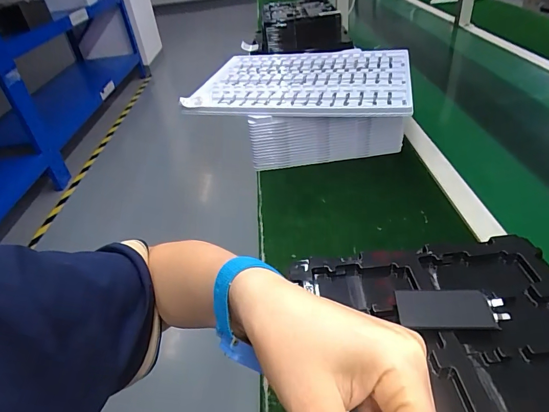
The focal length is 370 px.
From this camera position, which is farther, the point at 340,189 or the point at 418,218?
the point at 340,189

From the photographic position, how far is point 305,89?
69.7 centimetres

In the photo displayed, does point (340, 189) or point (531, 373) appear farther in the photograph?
point (340, 189)

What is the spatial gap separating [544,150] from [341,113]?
546mm

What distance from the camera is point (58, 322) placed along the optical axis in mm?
232

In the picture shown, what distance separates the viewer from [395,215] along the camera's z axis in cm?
55.9

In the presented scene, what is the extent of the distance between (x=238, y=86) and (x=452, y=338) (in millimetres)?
592

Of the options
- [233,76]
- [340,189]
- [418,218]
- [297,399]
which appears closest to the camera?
[297,399]

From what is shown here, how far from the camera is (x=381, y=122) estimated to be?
0.61 meters

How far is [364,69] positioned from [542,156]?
0.46 meters

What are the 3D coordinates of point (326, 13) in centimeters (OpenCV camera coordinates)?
(13.9, -51.2, 98.9)

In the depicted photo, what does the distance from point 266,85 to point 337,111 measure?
191 mm

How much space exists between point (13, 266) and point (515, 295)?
42.6 centimetres

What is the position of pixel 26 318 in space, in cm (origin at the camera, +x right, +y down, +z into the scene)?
(-14.3, 6.5, 21.4)

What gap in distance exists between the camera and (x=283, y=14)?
3.447ft

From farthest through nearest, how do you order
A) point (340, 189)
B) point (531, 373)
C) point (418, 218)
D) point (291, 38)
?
point (291, 38) → point (340, 189) → point (418, 218) → point (531, 373)

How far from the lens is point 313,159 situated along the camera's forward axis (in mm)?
703

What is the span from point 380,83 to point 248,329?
61.8 cm

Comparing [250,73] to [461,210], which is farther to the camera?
[250,73]

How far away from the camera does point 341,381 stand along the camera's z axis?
0.532ft

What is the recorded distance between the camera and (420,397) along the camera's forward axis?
5.76 inches

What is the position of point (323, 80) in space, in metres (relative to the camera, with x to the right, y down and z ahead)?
(0.097, -0.246, 0.730)

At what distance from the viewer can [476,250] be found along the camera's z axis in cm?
41.9
